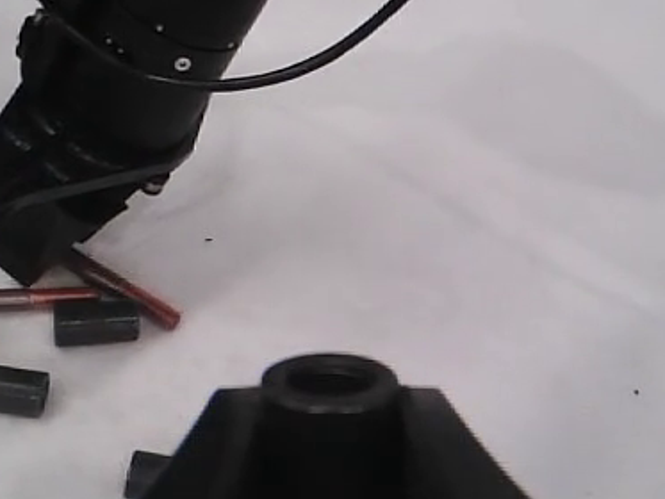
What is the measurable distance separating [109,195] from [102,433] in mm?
96

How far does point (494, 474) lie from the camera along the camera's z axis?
0.093 m

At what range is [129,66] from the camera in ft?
0.918

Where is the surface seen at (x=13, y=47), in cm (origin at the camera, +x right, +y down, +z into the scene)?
(-18.5, -11.8, 50.6)

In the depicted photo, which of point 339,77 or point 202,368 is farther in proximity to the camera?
point 339,77

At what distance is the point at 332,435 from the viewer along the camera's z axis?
10.1cm

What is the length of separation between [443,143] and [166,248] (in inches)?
7.38

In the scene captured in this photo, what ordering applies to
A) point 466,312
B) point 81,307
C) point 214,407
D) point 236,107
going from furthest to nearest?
1. point 236,107
2. point 466,312
3. point 81,307
4. point 214,407

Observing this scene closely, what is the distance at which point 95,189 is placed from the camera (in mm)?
313

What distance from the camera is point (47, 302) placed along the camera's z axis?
380 millimetres

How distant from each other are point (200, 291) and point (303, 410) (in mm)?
317

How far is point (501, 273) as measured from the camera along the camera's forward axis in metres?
0.459

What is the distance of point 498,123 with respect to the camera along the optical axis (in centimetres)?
54.8

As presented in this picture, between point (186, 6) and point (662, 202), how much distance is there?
1.158ft

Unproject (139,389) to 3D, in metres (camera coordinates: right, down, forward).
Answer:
(-0.081, 0.059, 0.370)

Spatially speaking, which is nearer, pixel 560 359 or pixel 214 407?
pixel 214 407

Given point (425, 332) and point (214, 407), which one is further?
point (425, 332)

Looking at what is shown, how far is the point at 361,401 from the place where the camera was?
10.3 cm

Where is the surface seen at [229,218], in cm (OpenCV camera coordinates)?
(-5.3, -1.6, 44.9)

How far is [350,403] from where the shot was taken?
0.337 ft

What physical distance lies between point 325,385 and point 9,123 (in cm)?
23.0

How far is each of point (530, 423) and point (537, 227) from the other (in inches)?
5.14

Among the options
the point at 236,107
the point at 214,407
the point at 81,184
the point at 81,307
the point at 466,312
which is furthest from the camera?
the point at 236,107
